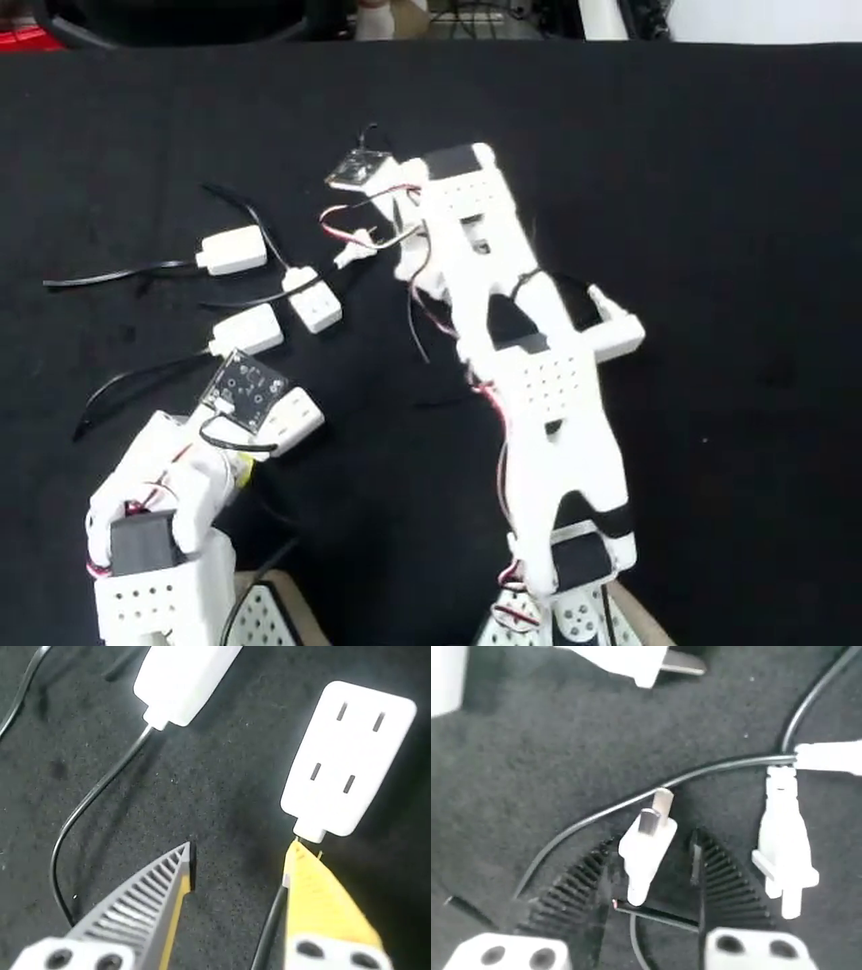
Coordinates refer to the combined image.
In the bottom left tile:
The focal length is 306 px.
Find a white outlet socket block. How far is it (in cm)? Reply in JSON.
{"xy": [350, 757], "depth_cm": 10.5}
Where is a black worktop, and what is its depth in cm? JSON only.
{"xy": [222, 781], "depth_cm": 14.4}
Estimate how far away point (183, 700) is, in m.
0.134
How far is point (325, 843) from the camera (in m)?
0.128
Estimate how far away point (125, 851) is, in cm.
16.4
